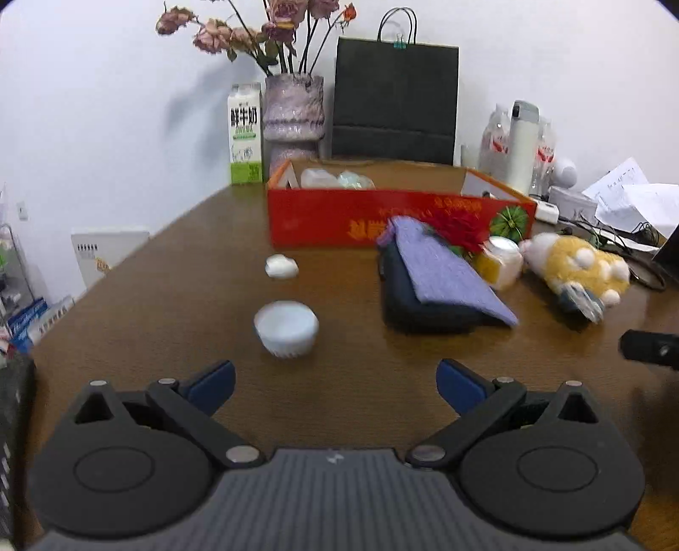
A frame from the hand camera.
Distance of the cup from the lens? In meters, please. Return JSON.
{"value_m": 0.205}

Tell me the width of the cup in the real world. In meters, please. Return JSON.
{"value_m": 0.042}

